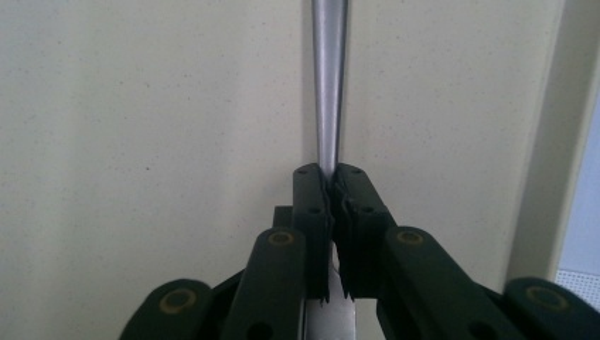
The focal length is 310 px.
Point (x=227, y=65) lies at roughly 10.8 cm from the camera.
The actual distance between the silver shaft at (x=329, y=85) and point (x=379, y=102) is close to 2.6 cm.
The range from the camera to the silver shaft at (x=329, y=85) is 9.5 cm.
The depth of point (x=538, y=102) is 11.2 cm.
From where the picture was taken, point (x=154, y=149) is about 11.0 cm away.
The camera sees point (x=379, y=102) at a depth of 11.1 cm.
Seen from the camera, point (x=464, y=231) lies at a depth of 11.6 cm.
